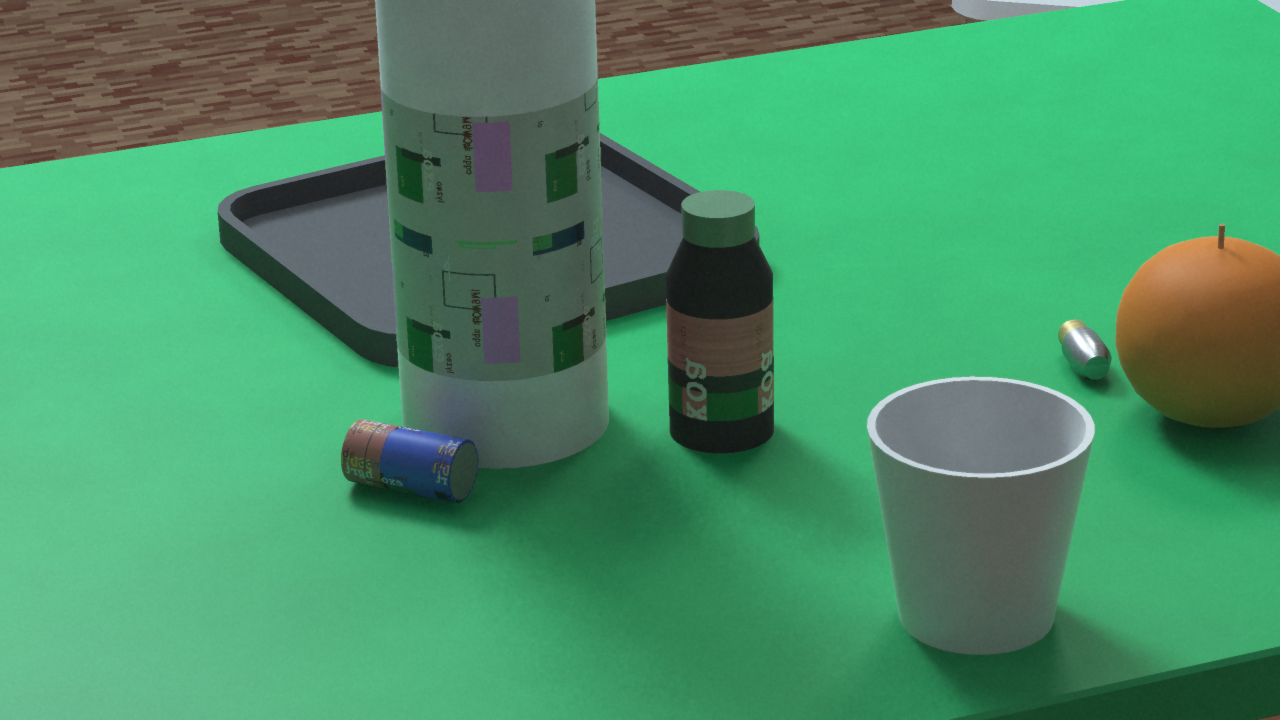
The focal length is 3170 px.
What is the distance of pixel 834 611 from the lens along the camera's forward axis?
47.07 inches

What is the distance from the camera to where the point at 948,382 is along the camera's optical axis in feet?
3.905

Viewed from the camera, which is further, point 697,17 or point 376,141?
point 697,17

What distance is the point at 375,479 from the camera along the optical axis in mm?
1285

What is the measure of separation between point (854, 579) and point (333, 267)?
1.252 feet

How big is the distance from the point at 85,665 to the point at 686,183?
1.572ft

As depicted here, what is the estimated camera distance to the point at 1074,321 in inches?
54.72

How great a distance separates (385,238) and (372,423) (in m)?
0.249

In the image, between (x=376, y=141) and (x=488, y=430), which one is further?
(x=376, y=141)

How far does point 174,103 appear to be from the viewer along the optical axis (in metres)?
3.802

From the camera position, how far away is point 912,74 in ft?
5.653

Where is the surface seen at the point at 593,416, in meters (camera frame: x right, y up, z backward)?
(-0.019, -0.024, -1.324)

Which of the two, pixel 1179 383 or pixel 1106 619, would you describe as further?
pixel 1179 383

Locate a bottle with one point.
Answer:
[720, 328]

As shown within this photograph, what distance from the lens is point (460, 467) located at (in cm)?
127.6

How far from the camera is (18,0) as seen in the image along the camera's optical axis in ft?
13.679

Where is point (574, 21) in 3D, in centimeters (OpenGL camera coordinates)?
(-2.6, 13.3, -124.7)

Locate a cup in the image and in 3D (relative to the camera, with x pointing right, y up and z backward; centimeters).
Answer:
(979, 526), at (12.1, -5.9, -113.1)

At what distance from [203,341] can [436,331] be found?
0.181 meters
